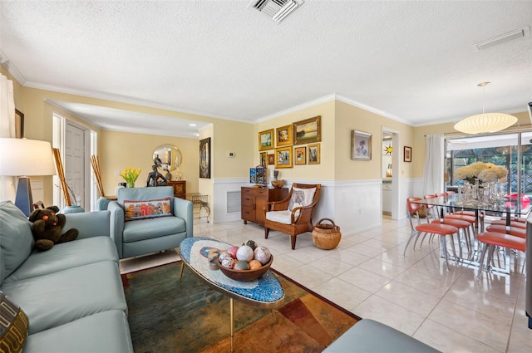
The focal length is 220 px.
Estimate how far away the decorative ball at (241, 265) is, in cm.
144.1
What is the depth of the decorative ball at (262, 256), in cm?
153.1
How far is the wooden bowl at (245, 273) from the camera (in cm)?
141.9
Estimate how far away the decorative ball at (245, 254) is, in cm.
153.6
